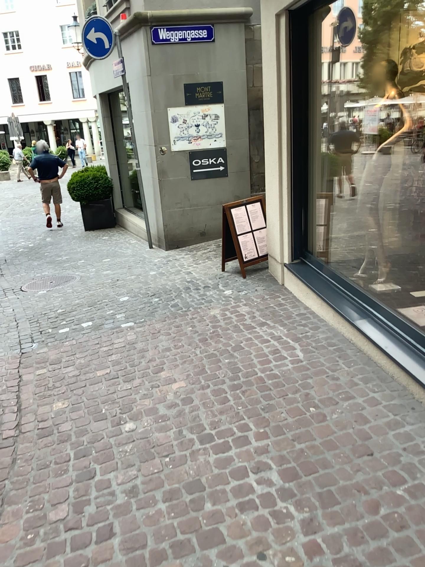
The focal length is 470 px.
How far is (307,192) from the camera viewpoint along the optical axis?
450cm

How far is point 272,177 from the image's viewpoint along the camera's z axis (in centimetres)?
458

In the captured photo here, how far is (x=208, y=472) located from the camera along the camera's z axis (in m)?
2.27

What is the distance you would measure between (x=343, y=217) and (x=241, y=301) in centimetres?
128

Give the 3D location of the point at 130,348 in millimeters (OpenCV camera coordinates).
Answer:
(-664, 578, 3854)

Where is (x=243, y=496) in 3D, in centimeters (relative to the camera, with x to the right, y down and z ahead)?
(14, 97, 209)

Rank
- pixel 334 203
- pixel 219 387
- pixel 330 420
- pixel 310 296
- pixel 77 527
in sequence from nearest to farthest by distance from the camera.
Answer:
pixel 77 527 < pixel 330 420 < pixel 219 387 < pixel 310 296 < pixel 334 203

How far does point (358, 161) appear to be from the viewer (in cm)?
438

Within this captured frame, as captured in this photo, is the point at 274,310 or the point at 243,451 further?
the point at 274,310

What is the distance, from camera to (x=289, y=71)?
4156 mm

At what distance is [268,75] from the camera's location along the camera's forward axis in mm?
4309

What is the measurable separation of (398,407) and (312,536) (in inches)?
40.4

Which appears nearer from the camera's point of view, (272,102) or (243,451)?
(243,451)

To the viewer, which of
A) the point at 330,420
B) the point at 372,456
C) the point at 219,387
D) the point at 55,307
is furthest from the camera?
the point at 55,307

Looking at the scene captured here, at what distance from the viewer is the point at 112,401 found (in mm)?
3043

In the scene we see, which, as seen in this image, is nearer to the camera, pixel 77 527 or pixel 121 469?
pixel 77 527

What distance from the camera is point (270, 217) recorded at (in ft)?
15.7

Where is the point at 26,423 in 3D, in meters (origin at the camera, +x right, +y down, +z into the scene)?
(-1.14, 0.90, 2.89)

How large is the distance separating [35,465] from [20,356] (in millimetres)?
1633

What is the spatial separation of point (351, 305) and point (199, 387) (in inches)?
52.1

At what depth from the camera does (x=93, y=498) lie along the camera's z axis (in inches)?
86.3

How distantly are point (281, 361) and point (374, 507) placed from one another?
4.61 ft

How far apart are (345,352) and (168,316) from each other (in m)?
1.77
